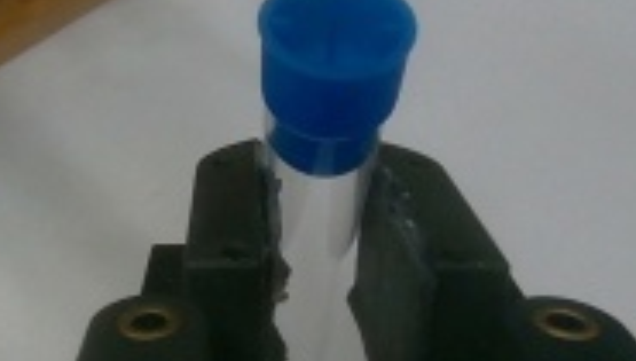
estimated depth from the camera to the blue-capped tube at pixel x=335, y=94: 0.066m.
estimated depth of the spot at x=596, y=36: 0.336m.
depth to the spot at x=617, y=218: 0.279m.
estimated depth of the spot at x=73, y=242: 0.257m.
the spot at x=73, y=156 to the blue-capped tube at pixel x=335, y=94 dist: 0.234m.
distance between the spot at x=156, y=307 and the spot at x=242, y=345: 0.010m.
